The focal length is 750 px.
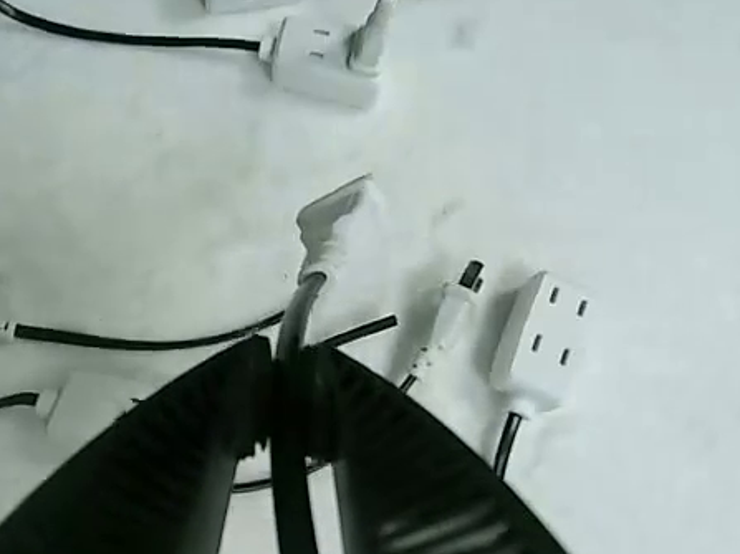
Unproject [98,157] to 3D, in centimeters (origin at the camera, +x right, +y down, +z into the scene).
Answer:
(-11.7, -5.2, 31.6)

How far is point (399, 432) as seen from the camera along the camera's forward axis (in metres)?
0.11

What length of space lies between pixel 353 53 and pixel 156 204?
10.8 centimetres

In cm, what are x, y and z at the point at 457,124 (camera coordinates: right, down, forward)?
(4.0, -6.9, 34.5)

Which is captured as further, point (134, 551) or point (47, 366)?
point (47, 366)

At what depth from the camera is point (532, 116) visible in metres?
0.35

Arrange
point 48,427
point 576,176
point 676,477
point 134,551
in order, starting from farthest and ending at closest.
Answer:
point 576,176
point 676,477
point 48,427
point 134,551

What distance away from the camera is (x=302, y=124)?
1.096 ft

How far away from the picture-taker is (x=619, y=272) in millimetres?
329

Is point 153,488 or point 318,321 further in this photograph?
point 318,321

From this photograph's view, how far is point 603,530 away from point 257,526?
0.13 metres

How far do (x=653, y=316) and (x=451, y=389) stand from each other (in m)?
0.09

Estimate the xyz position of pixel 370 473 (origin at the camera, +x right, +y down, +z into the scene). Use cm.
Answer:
(0.0, 2.6, 10.1)

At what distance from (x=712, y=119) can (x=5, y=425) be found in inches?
13.14

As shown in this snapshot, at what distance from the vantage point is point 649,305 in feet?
1.07

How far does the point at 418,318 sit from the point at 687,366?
0.11m

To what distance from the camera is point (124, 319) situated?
29.1 cm

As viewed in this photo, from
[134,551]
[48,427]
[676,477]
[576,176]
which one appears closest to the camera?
[134,551]

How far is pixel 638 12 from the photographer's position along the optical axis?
0.38m

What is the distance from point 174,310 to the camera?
11.62 inches

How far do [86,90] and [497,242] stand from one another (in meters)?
0.19

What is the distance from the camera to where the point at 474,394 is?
0.30m

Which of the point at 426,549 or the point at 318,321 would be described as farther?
the point at 318,321
